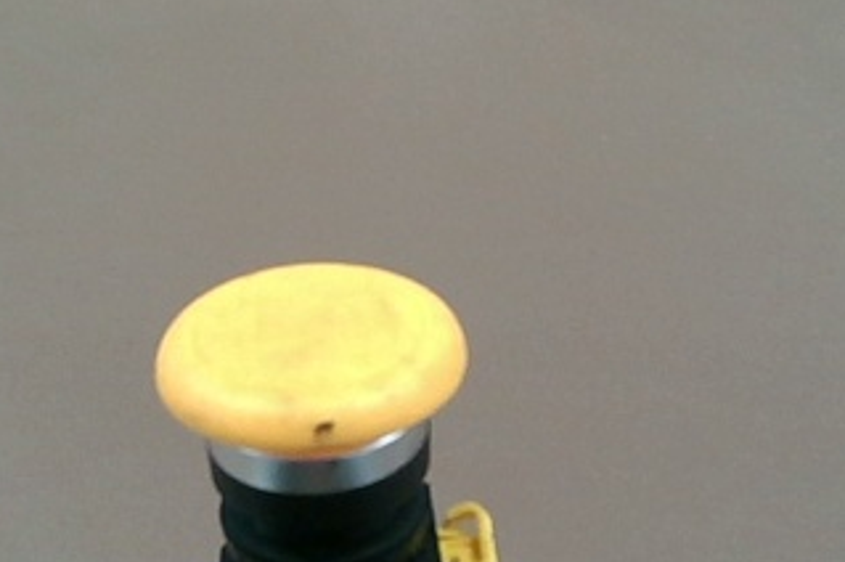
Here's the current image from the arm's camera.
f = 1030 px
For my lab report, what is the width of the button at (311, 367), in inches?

The real width of the button at (311, 367) is roughly 1.5 inches.

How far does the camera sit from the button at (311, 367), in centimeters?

The button at (311, 367) is at a depth of 12.0 centimeters.

